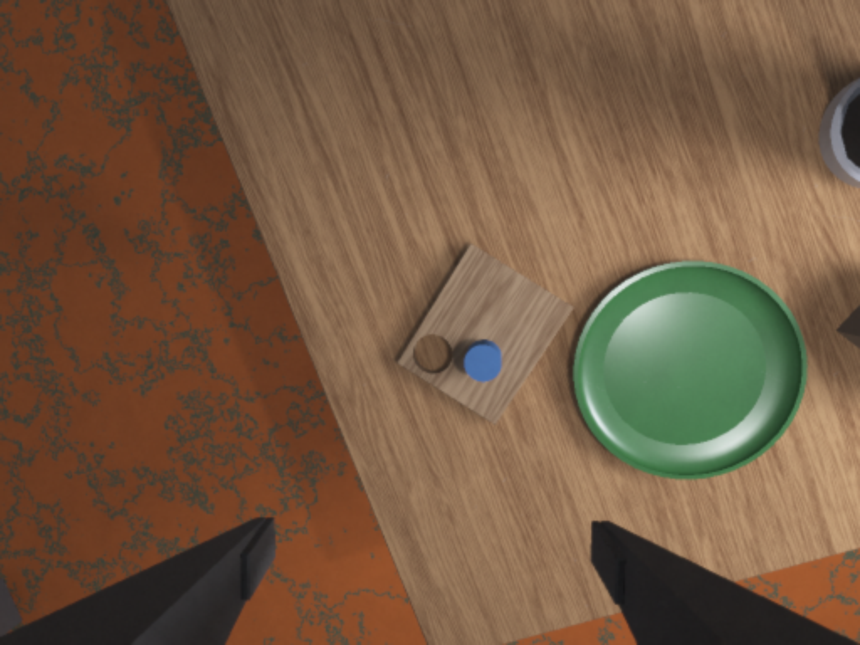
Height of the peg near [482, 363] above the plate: 28 millimetres
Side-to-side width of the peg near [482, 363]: 31 millimetres
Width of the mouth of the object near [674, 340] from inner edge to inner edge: 178 millimetres
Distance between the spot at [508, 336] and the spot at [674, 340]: 141 millimetres
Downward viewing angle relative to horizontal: 80 deg
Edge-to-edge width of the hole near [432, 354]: 35 millimetres
